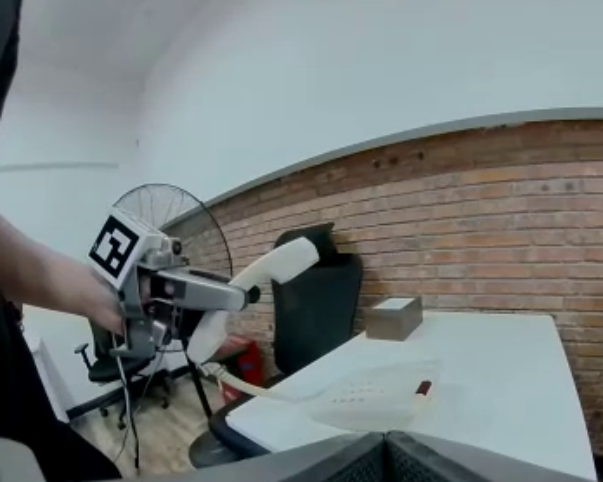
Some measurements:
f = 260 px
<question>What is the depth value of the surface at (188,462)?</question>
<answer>Approx. 124.1 centimetres.</answer>
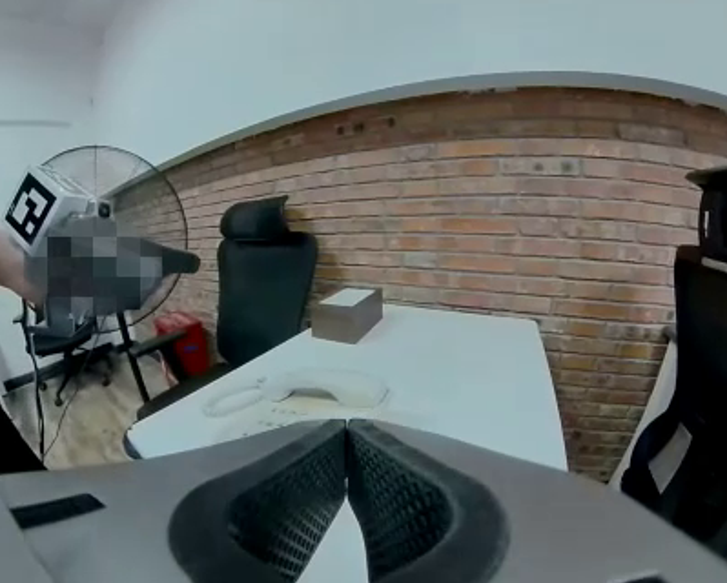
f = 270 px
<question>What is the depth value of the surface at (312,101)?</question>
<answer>Approx. 81.0 centimetres.</answer>
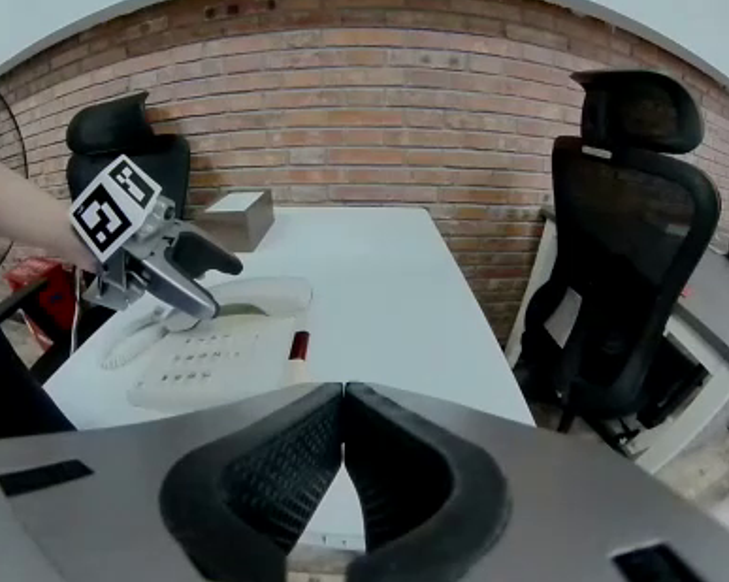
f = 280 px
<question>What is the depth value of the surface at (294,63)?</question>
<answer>Approx. 65.2 centimetres.</answer>
